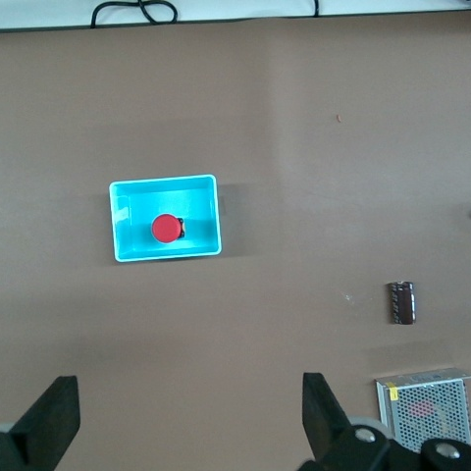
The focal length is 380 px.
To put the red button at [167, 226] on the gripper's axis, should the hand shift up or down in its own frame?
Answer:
Up.
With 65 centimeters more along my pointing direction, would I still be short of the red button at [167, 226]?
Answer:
No.
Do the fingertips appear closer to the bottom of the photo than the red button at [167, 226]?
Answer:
Yes.
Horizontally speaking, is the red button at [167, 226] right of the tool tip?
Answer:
No.
